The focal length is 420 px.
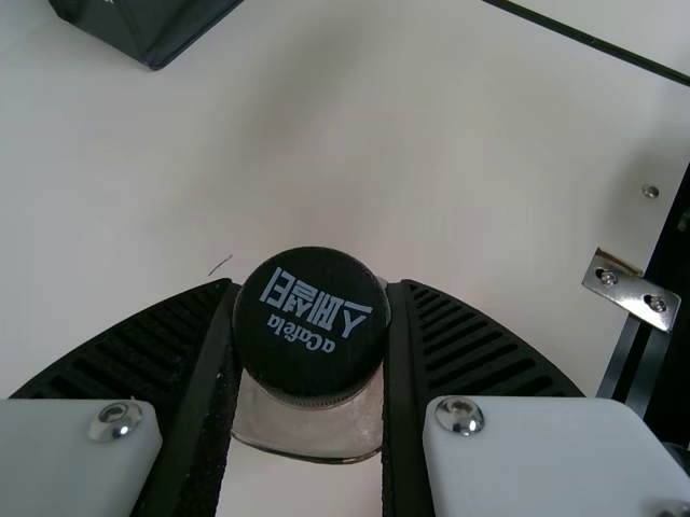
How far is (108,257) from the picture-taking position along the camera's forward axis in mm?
322

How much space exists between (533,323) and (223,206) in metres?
0.258

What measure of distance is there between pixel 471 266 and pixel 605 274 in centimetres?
10.8

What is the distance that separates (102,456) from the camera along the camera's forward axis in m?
0.061

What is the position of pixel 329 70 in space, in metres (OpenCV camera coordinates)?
(-0.015, -0.177, 0.408)

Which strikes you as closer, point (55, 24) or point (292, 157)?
point (292, 157)

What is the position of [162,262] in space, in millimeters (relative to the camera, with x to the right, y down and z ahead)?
(-140, 8, 321)

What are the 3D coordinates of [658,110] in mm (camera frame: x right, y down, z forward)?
(303, -137, 403)

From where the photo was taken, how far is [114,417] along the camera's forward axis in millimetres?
67

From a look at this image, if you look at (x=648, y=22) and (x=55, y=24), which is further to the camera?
(x=648, y=22)

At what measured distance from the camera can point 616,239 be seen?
1.130ft

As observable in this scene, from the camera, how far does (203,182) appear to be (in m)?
0.351

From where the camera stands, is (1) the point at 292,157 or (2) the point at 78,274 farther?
(1) the point at 292,157

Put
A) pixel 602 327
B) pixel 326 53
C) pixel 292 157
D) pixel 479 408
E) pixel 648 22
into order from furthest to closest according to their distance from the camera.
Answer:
1. pixel 648 22
2. pixel 326 53
3. pixel 292 157
4. pixel 602 327
5. pixel 479 408

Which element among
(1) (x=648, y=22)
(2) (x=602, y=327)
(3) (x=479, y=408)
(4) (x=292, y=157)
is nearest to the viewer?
(3) (x=479, y=408)

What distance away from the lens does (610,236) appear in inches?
13.58

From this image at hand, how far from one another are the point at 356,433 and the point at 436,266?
22.3 cm

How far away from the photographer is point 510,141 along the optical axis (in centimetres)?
38.0

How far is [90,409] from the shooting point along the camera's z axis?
69 millimetres

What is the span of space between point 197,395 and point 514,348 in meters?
0.067

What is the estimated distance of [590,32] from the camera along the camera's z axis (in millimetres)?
443

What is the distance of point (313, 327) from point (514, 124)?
0.358m

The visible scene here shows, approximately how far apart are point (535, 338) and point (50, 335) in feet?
1.148
